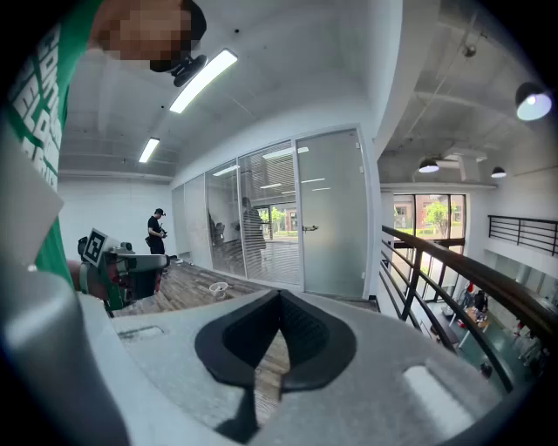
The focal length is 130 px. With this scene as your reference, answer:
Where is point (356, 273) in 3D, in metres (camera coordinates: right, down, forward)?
(0.945, 0.639, 1.469)

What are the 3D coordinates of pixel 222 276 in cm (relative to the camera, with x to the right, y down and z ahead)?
(-125.3, 115.3, 260.1)

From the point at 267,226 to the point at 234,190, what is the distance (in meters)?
1.04

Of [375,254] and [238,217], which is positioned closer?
[375,254]

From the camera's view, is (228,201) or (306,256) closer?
(306,256)

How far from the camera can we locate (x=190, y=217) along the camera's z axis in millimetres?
3168

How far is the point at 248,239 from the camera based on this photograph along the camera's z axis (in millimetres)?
2330

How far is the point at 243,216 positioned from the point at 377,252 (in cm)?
212.0

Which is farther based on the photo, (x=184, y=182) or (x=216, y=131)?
(x=184, y=182)

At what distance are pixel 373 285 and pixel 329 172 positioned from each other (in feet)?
5.03

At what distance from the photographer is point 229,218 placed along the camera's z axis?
2545 mm

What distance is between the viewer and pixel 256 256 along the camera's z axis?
89.43 inches

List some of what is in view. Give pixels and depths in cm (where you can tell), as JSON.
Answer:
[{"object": "frosted glass door", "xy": [331, 212]}, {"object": "person", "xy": [158, 231]}, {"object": "small handle", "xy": [307, 228], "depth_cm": 173.6}]

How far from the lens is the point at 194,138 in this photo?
9.243 ft

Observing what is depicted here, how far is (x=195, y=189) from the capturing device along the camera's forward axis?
2.97m

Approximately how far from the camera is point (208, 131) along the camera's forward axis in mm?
2572

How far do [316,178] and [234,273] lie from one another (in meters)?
2.39

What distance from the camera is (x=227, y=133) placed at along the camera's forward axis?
7.560ft
